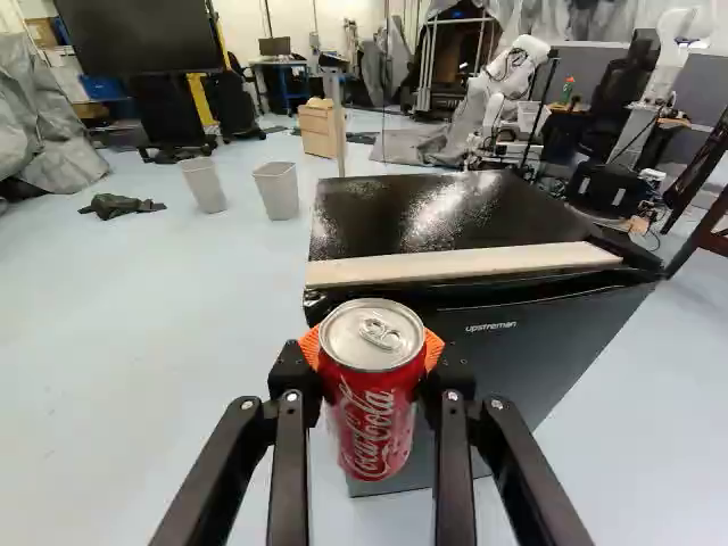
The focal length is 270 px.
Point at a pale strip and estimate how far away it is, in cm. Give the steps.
Position in the image: (473, 262)
Endpoints: (306, 274), (611, 253)
Apparent size = √((611 − 306)² + (274 − 253)²) = 306 px
True size ≈ 42.5 cm
Depth = focal length × true size / apparent size = 270 × 42.5 / 306 = 37.5 cm
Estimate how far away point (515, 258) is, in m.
0.37
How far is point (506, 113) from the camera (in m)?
2.29
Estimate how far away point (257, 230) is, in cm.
208.5
